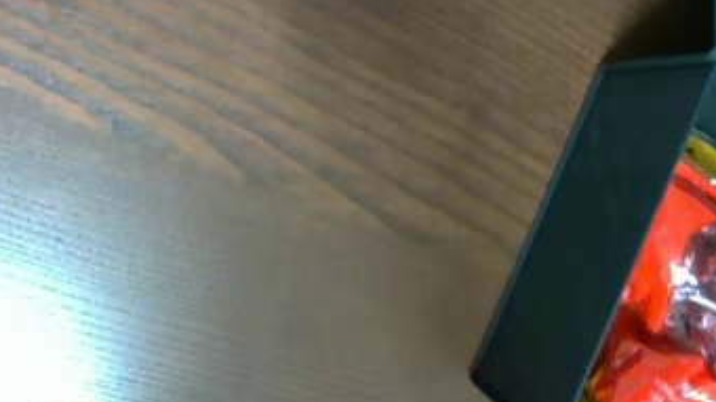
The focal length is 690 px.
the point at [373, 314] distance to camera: 34.2 cm
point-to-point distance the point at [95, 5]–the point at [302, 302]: 15.9 cm
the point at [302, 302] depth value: 33.2 cm
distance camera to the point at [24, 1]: 28.5 cm
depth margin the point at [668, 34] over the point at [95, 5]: 7.2 cm
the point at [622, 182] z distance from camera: 30.8 cm
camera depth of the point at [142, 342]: 31.5 cm
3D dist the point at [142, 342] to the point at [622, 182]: 23.1 cm
